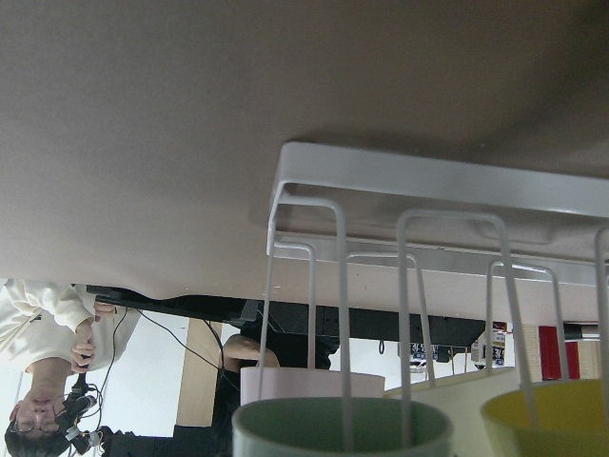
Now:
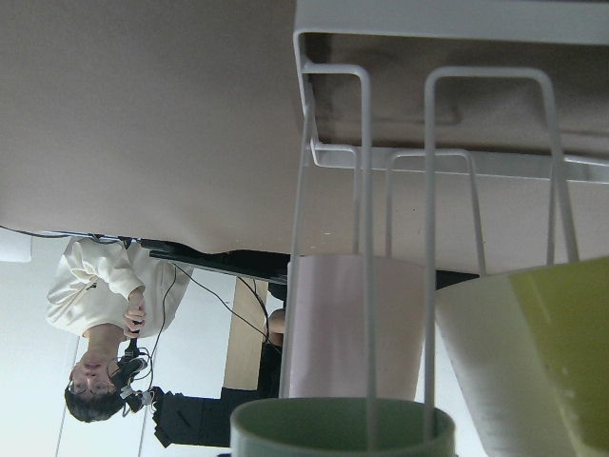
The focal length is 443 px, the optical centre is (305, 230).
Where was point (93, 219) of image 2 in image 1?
[32, 271]
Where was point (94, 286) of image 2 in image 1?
[39, 318]
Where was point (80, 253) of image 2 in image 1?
[23, 285]
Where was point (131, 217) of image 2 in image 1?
[73, 271]
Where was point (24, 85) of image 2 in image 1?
out of view
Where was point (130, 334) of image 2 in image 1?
[79, 369]
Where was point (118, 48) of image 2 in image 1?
[39, 162]
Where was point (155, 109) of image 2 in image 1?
[87, 203]
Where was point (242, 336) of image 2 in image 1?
[195, 372]
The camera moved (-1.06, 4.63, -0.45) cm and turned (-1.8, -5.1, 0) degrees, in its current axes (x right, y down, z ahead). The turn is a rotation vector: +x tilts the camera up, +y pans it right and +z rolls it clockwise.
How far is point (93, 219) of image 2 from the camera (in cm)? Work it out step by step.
Match in image 1: (32, 271)
Lens distortion: small
Without the rotation = (32, 271) rotated by (1.8, 5.1, 0) degrees = (84, 255)
Disparity in y = 255 − 219 = 36 px
Pixels from centre = 255 − 230 = 25 px
Depth = (focal length × move down − pixels from centre × move ahead) / disparity = (443 × 4.63 − 25 × (-0.45)) / 36 = (2051.09 − (-11.25)) / 36 = 2062.34 / 36 = 57.3 cm
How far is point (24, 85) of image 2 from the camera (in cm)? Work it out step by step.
Match in image 1: out of view, so can't triangulate
Depth by eye ≈ 23.4 cm
